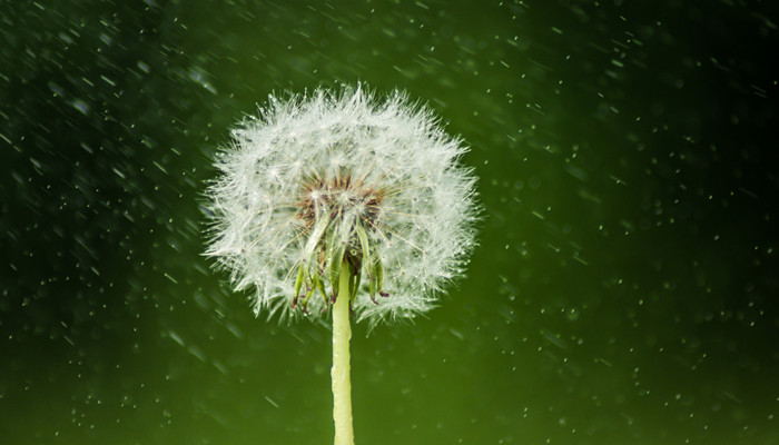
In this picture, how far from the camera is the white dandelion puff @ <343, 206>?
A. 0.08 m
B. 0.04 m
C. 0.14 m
C

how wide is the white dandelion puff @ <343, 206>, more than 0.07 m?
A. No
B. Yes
A

